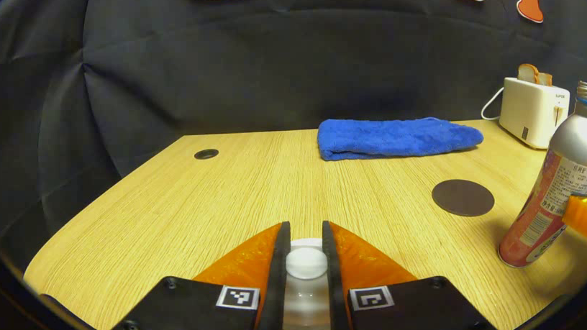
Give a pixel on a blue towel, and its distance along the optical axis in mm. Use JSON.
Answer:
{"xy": [399, 136], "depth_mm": 425}

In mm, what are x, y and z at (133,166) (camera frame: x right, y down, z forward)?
(-509, 27, 608)

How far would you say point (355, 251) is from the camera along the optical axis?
0.11 meters

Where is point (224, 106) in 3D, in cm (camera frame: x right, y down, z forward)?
(-17.8, -16.7, 55.4)

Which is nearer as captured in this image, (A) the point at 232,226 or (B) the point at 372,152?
(A) the point at 232,226

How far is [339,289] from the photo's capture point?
8.2cm

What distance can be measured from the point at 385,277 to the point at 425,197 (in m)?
0.25

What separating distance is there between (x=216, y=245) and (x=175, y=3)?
1.954 ft

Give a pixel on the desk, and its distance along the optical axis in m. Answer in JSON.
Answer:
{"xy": [244, 184], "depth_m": 0.377}

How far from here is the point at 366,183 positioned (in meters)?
0.35

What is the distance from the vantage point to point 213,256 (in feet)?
0.76

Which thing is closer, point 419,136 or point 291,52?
point 419,136

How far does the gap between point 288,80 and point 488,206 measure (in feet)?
1.61

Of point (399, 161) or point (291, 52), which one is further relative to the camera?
point (291, 52)

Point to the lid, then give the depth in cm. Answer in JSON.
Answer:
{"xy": [305, 262], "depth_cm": 11.1}

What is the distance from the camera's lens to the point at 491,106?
18.30 inches

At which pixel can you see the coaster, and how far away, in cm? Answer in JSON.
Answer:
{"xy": [464, 197], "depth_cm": 25.7}

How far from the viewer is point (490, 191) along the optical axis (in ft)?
0.82

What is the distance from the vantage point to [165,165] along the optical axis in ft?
1.48

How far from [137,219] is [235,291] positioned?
11.64 inches

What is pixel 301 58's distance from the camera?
0.46m
